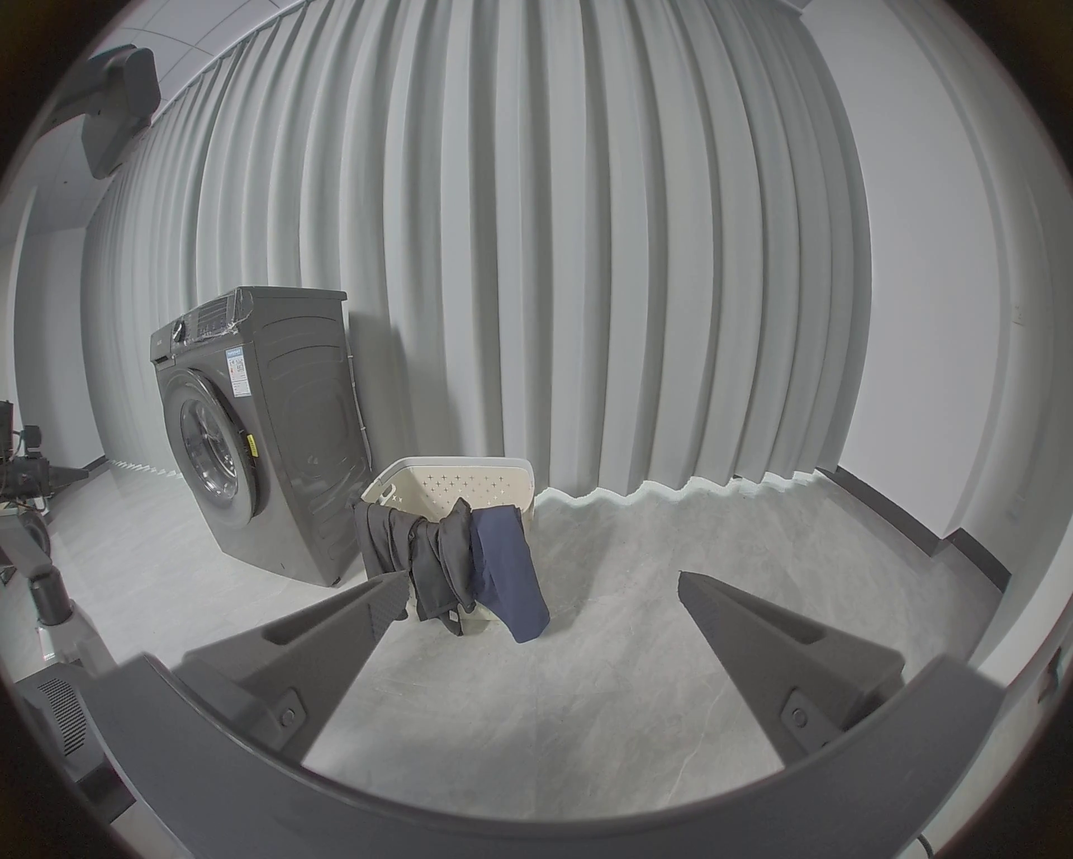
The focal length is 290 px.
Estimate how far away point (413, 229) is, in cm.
82.1
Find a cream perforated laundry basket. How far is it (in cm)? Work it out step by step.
Location: (426, 487)
Edges: (383, 471), (533, 501)
Size in the image = sqrt((533 - 383)**2 + (501 - 471)**2) = 153 px
Physical size ~ 40.3 cm
Distance = focal length * physical size / size in the image = 290 * 40.3 / 153 = 76.4 cm
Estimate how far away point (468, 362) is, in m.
0.98
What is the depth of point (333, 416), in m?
0.76
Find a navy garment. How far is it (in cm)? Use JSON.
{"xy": [504, 577], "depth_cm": 50.1}
